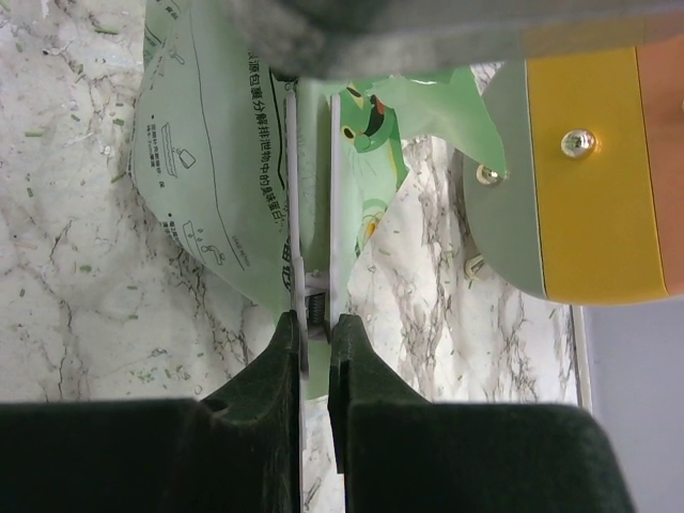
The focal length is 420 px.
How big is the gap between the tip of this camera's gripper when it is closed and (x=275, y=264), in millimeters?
54

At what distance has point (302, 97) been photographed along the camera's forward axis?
136mm

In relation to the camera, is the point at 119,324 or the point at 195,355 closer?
the point at 119,324

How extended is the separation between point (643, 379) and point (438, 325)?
27.3 cm

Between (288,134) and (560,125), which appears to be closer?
(288,134)

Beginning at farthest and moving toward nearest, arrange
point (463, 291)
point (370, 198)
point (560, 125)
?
point (463, 291) → point (560, 125) → point (370, 198)

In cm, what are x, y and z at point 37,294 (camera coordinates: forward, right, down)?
(24.0, -17.7, 2.1)

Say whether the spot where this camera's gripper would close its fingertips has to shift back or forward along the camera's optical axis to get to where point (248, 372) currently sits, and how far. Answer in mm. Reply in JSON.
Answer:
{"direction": "back", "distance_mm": 63}

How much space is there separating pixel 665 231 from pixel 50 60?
1.300ft

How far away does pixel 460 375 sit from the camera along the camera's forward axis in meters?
0.399

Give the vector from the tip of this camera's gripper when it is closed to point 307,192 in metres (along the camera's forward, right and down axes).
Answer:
(-0.009, -0.005, -0.040)

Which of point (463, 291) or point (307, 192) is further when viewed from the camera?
point (463, 291)

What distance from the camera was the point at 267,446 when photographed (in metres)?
0.050

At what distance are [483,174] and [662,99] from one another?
0.433 ft

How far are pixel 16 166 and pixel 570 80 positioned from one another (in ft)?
1.238

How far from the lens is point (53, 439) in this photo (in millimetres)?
31

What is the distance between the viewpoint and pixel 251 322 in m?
0.302

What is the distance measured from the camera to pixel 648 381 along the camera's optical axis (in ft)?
1.532

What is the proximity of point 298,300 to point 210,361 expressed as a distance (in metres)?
0.178

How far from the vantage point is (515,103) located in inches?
13.96

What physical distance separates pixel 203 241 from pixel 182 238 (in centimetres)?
1.2

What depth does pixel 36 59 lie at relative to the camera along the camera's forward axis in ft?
0.829

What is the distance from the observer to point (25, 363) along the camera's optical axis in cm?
23.4

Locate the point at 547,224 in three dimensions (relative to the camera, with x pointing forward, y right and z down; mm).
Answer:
(325, 158, -26)

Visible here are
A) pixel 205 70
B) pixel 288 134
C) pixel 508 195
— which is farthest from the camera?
pixel 508 195

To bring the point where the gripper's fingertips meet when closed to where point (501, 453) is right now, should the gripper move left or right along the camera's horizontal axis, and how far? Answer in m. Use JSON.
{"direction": "right", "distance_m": 0.019}

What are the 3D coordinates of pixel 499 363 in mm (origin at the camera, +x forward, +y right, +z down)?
(429, 159, 108)
